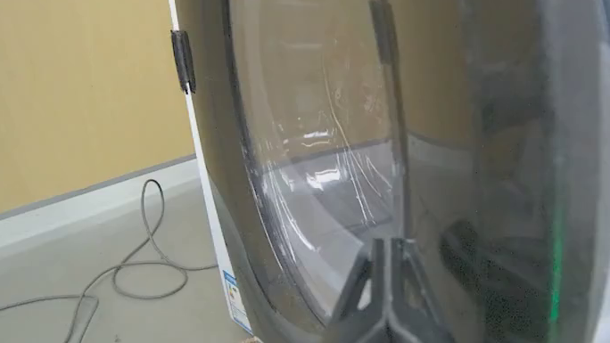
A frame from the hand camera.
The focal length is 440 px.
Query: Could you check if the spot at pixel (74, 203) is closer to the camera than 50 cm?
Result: no
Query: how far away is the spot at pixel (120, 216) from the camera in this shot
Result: 111.6 cm
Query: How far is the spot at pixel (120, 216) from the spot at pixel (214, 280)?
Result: 36.3 cm
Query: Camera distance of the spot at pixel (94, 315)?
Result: 81.4 cm
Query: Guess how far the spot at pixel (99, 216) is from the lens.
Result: 112.0 cm
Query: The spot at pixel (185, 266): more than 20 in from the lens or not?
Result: yes
